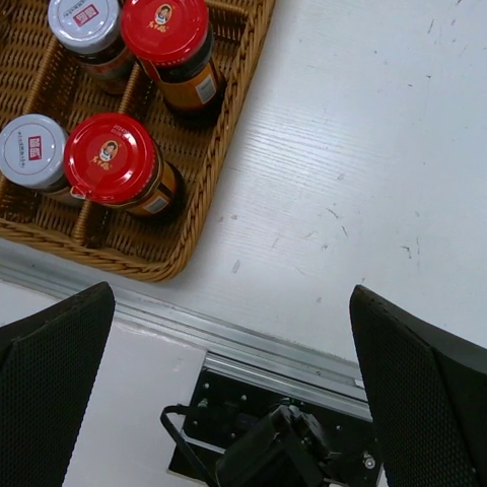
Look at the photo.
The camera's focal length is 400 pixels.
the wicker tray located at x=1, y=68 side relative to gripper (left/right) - left
